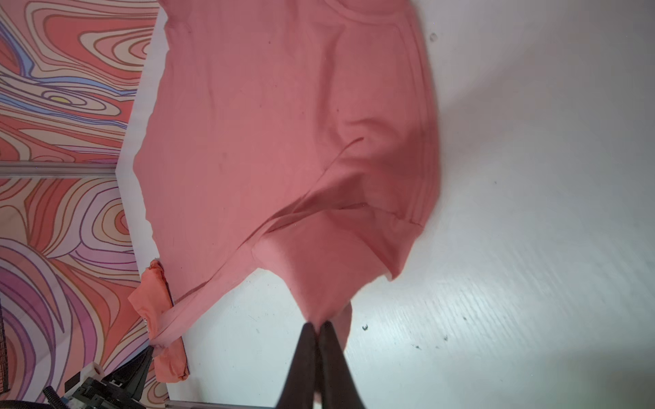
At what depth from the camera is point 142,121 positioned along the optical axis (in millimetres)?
580

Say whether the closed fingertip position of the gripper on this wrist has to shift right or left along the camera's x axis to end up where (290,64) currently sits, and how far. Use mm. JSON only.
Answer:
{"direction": "left", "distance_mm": 27}

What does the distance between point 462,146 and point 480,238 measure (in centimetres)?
6.2

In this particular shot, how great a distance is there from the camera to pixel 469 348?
17.0cm

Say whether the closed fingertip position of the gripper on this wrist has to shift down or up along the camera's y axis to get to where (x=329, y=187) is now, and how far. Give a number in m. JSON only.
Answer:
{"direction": "up", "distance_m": 0.065}

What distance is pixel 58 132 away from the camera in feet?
2.109

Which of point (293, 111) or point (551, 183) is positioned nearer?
point (551, 183)

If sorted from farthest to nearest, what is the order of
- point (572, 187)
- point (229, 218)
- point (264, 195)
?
point (229, 218) > point (264, 195) > point (572, 187)

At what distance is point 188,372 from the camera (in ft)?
1.726

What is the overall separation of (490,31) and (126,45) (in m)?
0.704

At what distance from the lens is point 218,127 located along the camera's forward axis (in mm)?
358

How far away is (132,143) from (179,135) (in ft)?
1.059

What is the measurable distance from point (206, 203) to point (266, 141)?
7.33 inches

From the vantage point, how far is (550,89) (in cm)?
13.3

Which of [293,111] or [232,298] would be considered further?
[232,298]

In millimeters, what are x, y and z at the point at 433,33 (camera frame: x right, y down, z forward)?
(86, -116, 168)

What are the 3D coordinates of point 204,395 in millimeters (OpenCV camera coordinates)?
(-233, 380, 483)

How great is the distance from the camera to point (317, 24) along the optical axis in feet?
0.749

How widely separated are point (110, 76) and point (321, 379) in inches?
31.14

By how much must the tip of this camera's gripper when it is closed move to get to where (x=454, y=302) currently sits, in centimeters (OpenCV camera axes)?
(10.7, 2.0, 7.9)

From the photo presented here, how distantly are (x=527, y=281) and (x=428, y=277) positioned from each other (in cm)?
6.0

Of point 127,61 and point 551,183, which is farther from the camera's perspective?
point 127,61

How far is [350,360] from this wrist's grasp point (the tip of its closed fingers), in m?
0.181

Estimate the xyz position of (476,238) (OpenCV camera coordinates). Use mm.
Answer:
(114, 24, 162)

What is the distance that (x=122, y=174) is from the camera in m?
0.734

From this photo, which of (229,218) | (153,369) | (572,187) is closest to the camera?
(572,187)

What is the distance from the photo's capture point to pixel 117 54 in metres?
0.534
